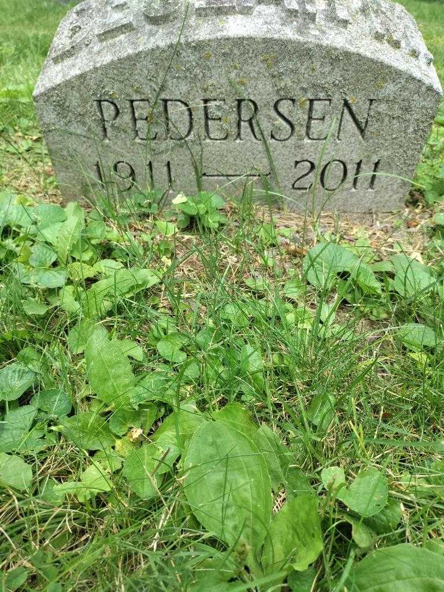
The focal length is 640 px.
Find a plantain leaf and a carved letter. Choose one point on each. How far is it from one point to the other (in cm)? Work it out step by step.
Plantain leaf: pixel (229, 488), depth ≈ 43.8 cm
Carved letter: pixel (284, 119), depth ≈ 66.4 cm
Gap in the image plane ≈ 32.2 cm
Depth gap = 66.4 - 43.8 = 22.6 cm
Total distance = sqrt(gap in the image plane^2 + depth gap^2) = sqrt(32.2^2 + 22.6^2) = 39.3 cm
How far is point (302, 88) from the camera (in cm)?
64.1
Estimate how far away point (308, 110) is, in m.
0.656
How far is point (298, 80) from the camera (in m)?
0.635
